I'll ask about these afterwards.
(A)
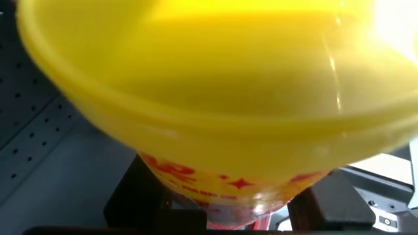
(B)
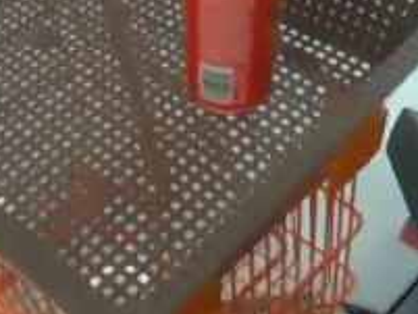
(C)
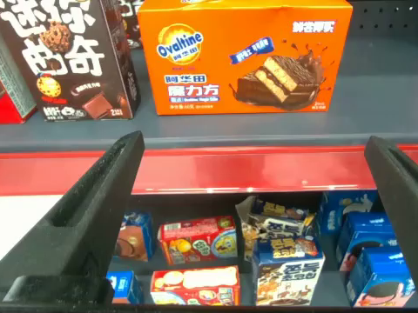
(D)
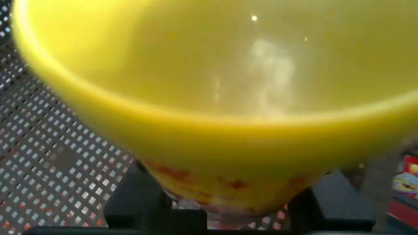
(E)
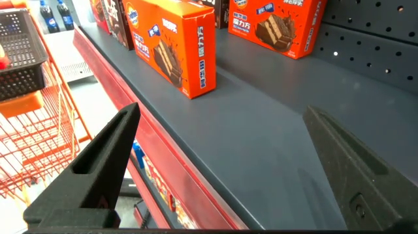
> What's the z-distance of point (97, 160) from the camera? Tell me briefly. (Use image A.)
Point (97, 160) sits 29.8 cm from the camera.
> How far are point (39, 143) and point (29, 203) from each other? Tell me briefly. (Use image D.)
Point (39, 143) and point (29, 203) are 7.1 cm apart.
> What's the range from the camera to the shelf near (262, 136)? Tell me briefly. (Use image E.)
The camera depth at the shelf near (262, 136) is 22.0 cm.
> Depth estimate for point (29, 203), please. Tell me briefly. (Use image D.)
Looking through the camera, point (29, 203) is about 23.8 cm away.
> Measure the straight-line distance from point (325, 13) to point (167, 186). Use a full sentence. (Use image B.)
A straight line from point (325, 13) to point (167, 186) would be 19.0 cm long.
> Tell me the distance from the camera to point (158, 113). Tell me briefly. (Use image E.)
From the lens, point (158, 113) is about 25.5 cm away.
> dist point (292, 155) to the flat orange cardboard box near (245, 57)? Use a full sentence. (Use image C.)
Going straight from point (292, 155) to the flat orange cardboard box near (245, 57) covers 9.8 cm.
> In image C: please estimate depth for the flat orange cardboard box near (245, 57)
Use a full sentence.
In camera coordinates, the flat orange cardboard box near (245, 57) has a depth of 25.1 cm.
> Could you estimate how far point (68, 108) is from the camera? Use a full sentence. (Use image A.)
The estimated depth of point (68, 108) from the camera is 30.8 cm.
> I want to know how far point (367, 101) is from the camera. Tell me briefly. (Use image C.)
The camera sees point (367, 101) at a depth of 29.4 cm.
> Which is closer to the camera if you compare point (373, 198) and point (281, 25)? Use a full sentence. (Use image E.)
Between point (373, 198) and point (281, 25), the lens is nearest to point (373, 198).
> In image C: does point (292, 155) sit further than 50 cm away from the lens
No.
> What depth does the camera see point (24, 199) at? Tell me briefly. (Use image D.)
Measured from the camera, point (24, 199) is 24.0 cm away.
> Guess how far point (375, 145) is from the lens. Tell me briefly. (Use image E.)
By my estimate, point (375, 145) is 20.1 cm from the camera.
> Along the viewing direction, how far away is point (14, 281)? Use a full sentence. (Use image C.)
From where the picture was taken, point (14, 281) is about 6.6 cm away.
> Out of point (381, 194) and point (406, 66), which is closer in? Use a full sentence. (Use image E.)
From the camera's viewpoint, the closer of point (381, 194) and point (406, 66) is point (381, 194).
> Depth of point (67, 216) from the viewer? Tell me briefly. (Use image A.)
The distance between the lens and point (67, 216) is 25.9 cm.
